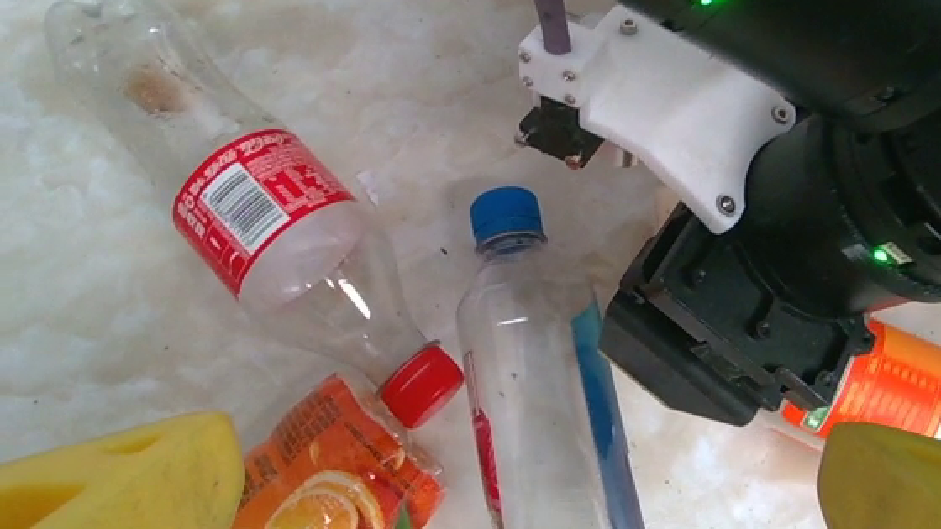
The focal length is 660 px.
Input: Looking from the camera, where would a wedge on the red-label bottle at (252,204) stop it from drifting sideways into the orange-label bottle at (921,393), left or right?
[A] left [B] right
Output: B
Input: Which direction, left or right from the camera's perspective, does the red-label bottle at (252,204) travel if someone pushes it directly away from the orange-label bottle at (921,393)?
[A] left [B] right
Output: A
